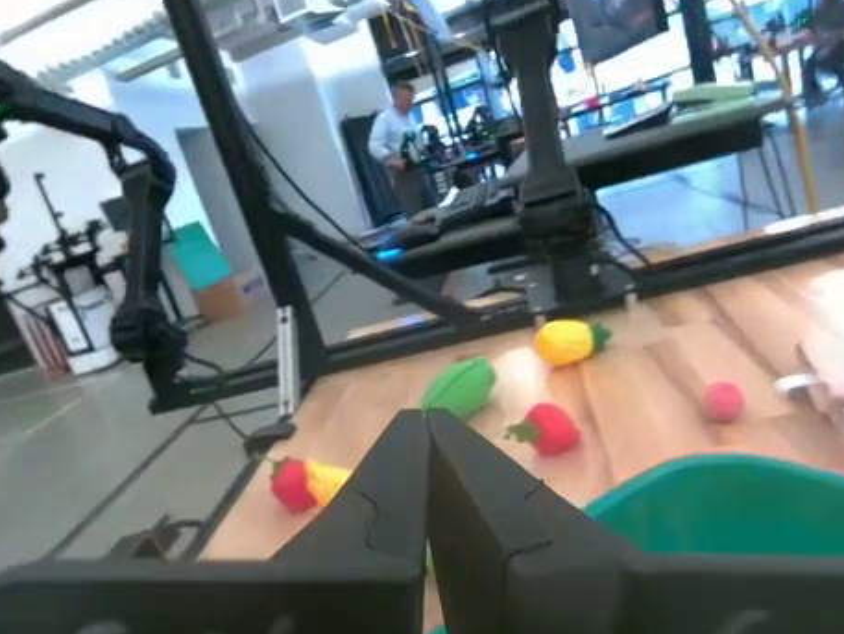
If this photo were turned upside down, would the pink ball show up to the right or left of the red toy strawberry located at column 547, row 429?

Left

Suppose the pink ball were carried across to the other side of the gripper. Would the gripper then be to the right of it, as the camera sees it?

Yes

